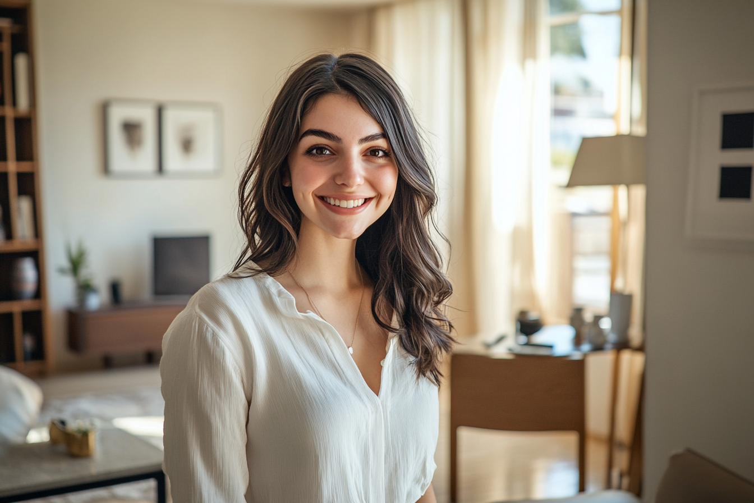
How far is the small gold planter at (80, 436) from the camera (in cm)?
250.6
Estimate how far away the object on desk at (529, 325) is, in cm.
317.8
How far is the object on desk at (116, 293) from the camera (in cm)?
559.0
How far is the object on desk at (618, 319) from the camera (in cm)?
317.0
